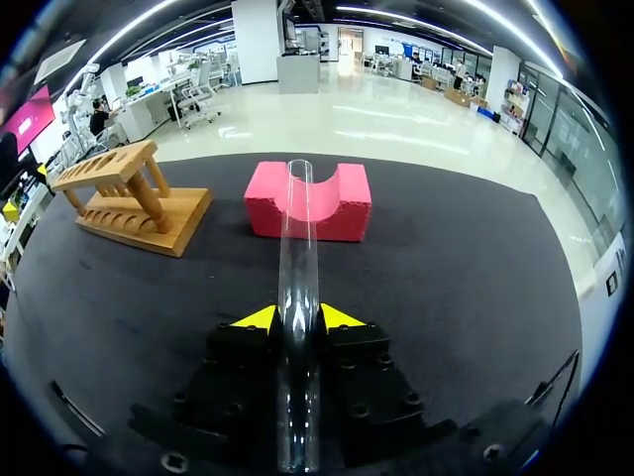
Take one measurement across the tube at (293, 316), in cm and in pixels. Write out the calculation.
Real size ≈ 2.0 cm
Opposite edges: (280, 316), (316, 316)
Apparent size = 316 - 280 = 36 px
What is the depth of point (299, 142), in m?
1.89
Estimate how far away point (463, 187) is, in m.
0.19
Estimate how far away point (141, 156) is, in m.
0.09
